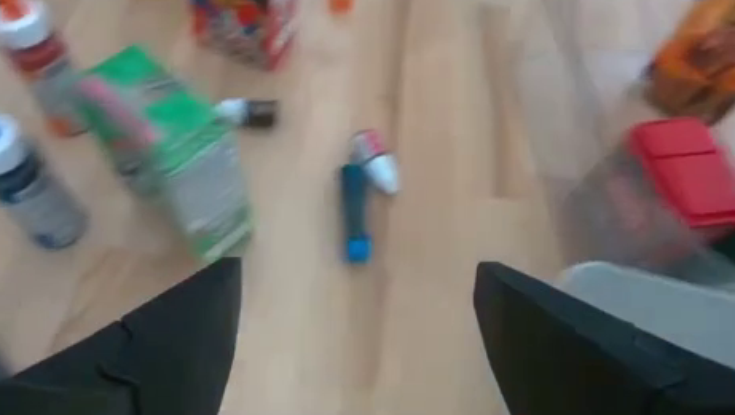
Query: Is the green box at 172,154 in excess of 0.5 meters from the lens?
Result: no
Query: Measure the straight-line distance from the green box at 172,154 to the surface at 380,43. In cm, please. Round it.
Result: around 26 centimeters
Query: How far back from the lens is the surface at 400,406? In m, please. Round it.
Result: around 0.29 meters
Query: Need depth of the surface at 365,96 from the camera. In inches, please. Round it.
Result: around 16 inches
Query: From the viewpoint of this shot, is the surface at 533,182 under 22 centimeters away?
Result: no
